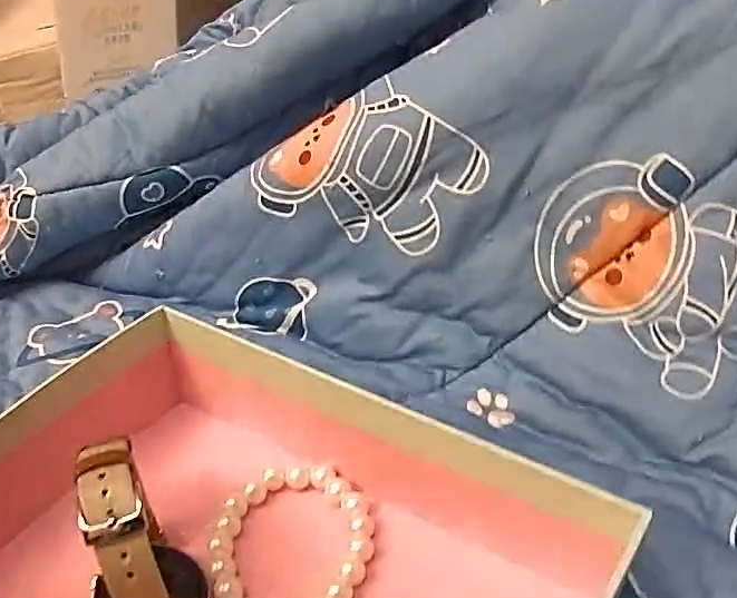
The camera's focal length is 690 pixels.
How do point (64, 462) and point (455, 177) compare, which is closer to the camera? point (64, 462)
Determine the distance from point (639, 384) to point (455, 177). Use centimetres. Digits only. 11.4
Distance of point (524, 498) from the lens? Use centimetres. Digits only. 19.8
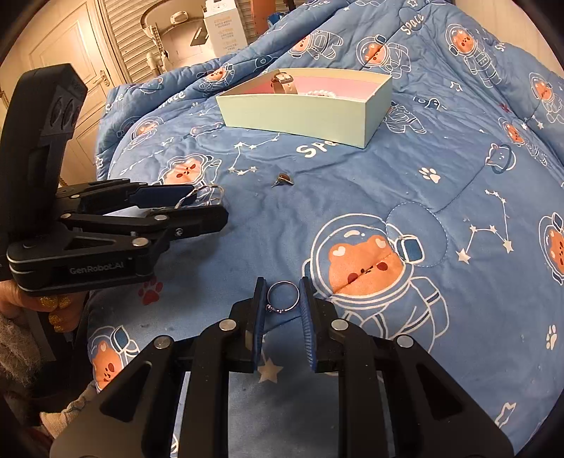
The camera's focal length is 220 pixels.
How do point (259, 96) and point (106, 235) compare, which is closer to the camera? point (106, 235)
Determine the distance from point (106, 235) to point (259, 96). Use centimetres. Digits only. 21.1
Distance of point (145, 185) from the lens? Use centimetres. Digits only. 15.0
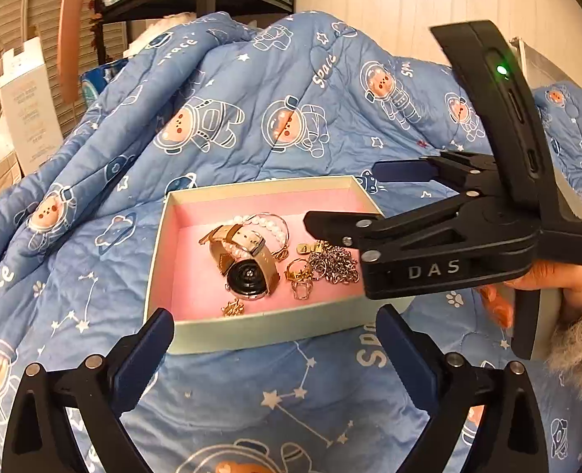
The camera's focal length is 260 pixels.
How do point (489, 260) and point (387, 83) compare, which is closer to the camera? point (489, 260)
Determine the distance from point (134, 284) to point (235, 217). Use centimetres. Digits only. 12.8
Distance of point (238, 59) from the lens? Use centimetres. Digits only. 26.9
